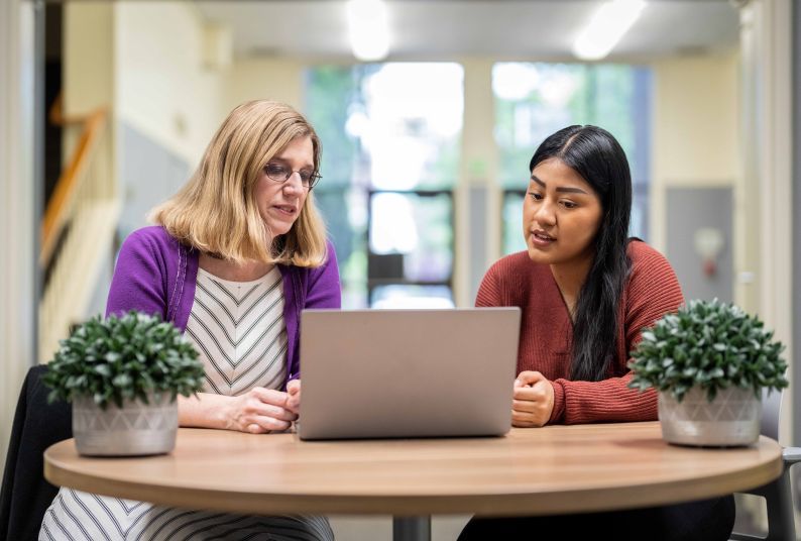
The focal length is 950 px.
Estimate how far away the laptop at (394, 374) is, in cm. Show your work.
Edge pixels: (299, 371), (517, 368)
Real size ≈ 33.3 cm
Size in the image = √((517 - 299)² + (371 - 368)²) = 218 px
Depth = focal length × real size / size in the image = 950 × 33.3 / 218 = 145.1 cm
